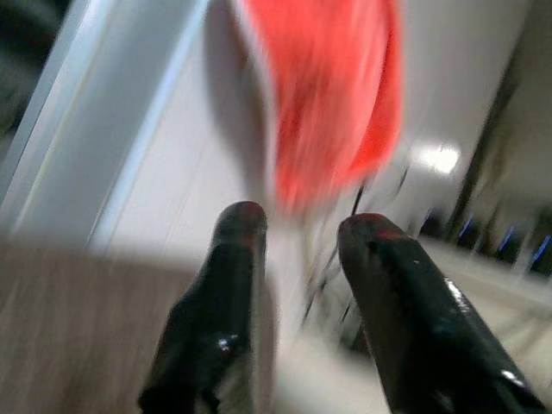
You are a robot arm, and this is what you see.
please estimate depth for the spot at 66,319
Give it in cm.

The camera is 22.3 centimeters from the spot at 66,319.

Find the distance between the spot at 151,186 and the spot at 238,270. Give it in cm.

About 27.0 centimeters, straight-line.

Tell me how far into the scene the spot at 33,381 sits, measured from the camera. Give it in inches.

Roughly 8.0 inches from the viewpoint.

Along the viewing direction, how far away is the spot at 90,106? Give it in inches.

It's 13.2 inches away.

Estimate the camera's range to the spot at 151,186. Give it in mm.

Maybe 314 millimeters.

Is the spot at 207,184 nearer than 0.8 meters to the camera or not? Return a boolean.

true

